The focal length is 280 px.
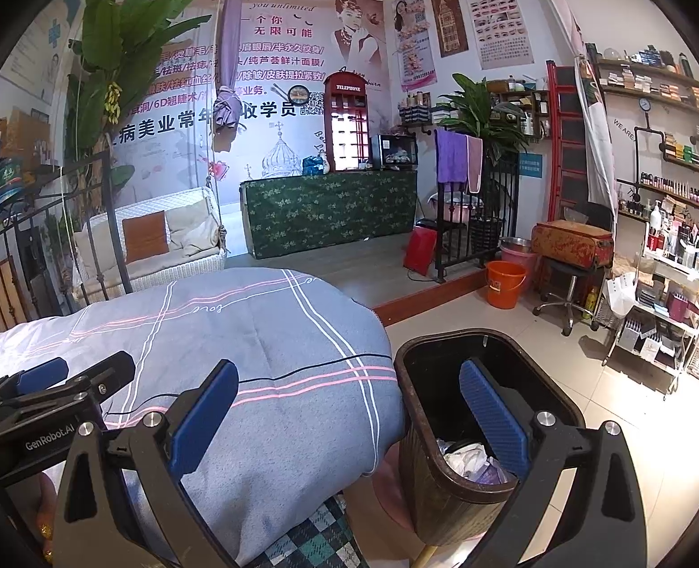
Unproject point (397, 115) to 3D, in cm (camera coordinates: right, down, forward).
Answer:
(58.5, -208.8, 292.2)

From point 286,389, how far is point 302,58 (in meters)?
3.324

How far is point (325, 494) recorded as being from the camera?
20.2cm

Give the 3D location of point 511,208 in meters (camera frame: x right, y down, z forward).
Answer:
(1.412, -0.663, 2.055)

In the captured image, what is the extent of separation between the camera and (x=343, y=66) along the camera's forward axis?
2517 mm

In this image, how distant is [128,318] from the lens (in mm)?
461

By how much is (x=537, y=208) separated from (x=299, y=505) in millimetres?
2456

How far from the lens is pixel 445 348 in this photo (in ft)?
1.434

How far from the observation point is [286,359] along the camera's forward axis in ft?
1.097

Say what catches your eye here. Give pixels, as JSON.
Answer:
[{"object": "trash bin", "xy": [421, 448]}]

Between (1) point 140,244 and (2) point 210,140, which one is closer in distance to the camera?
(1) point 140,244

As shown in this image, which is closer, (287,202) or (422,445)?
(422,445)

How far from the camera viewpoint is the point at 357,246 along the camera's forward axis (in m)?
2.655

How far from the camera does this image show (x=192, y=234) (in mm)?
1590

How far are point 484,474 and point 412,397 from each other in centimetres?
20.5

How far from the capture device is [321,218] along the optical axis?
2580 mm

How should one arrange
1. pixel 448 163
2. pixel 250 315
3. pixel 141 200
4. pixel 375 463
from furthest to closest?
pixel 141 200
pixel 448 163
pixel 250 315
pixel 375 463

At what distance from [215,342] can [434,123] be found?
9.793 feet
